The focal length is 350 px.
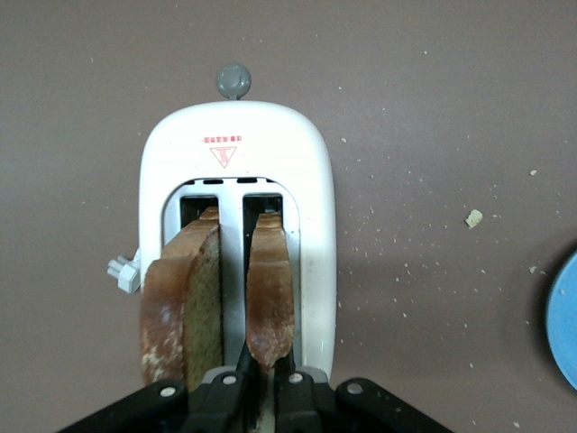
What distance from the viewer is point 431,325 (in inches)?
14.65

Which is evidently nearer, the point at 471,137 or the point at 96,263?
the point at 471,137

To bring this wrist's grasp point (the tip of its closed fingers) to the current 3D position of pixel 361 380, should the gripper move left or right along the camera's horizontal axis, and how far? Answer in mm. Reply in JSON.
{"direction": "right", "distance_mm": 33}

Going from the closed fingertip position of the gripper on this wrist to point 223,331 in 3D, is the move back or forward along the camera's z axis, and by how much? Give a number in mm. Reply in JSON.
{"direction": "forward", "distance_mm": 65}

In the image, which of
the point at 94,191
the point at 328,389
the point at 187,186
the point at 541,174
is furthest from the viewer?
the point at 94,191

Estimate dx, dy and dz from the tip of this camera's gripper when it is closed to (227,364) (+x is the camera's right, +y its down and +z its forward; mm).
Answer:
(-32, 34, 67)

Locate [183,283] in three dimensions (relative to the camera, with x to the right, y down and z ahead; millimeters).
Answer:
(-50, 29, 160)

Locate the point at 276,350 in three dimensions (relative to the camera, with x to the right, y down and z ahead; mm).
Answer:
(-6, 49, 132)

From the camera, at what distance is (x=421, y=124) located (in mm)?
361

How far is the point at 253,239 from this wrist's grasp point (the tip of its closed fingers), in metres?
0.055

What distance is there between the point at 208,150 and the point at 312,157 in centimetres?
6.5

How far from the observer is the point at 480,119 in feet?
1.169

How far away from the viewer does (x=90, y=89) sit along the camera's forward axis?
0.390 meters

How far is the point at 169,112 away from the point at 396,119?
0.806 feet

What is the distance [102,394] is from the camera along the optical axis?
409 mm

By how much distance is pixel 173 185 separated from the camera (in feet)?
0.726

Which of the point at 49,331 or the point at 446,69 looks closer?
the point at 446,69

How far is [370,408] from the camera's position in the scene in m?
0.100

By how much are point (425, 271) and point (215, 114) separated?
0.271 meters

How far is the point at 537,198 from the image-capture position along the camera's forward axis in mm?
355

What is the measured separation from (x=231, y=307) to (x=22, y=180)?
340 millimetres

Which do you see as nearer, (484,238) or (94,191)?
(484,238)

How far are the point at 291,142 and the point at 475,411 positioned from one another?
0.359 meters

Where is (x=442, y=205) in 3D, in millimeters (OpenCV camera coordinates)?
(158, -16, 364)

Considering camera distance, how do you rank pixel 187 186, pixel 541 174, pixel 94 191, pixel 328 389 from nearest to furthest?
1. pixel 328 389
2. pixel 187 186
3. pixel 541 174
4. pixel 94 191

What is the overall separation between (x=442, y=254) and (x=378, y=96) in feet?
0.590

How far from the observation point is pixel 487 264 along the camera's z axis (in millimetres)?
363
